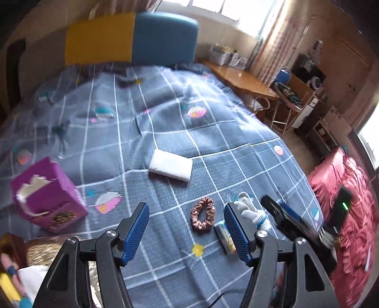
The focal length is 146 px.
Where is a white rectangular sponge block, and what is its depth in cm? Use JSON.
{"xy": [171, 168], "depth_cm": 32.8}
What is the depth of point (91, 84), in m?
0.411
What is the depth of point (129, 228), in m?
0.084
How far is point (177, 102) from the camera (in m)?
0.449
